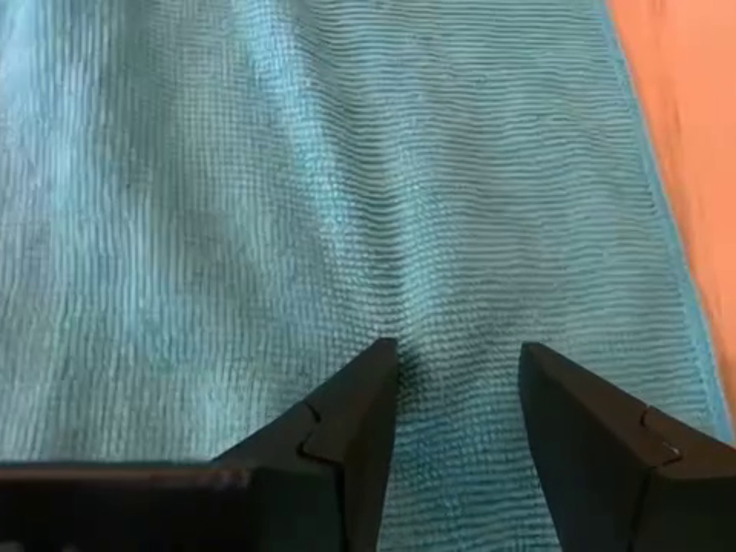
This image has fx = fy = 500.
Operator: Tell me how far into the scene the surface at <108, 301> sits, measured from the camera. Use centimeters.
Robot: 11.1 centimeters
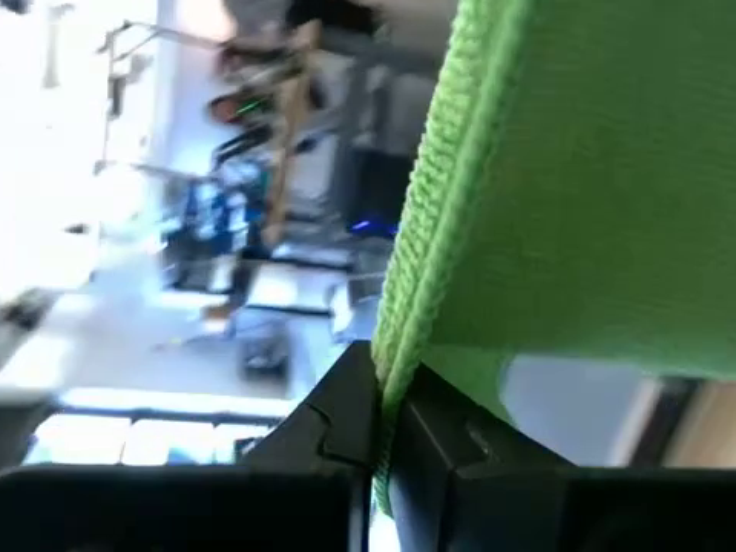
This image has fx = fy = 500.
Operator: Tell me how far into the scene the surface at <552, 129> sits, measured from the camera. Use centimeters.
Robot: 11.2 centimeters
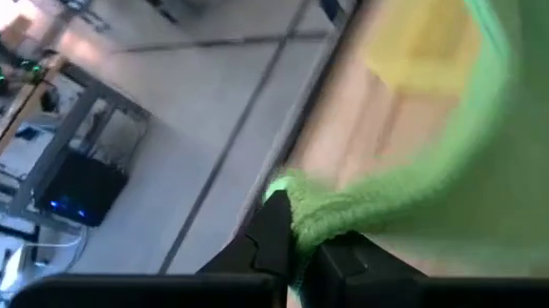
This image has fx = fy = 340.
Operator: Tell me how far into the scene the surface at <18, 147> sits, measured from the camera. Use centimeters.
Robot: 290.5 centimeters
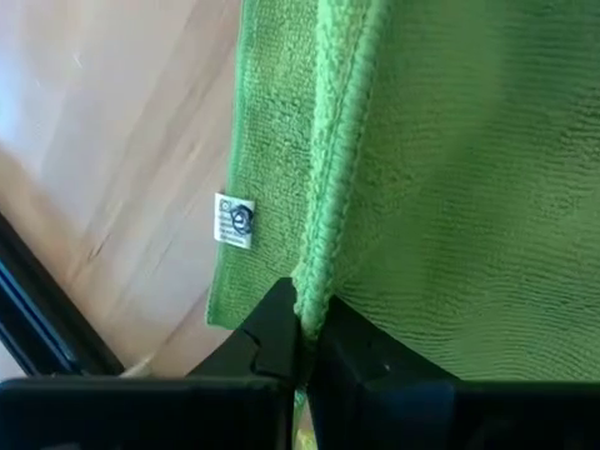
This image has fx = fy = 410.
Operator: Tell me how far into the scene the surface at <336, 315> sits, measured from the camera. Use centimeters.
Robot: 8.3 centimeters
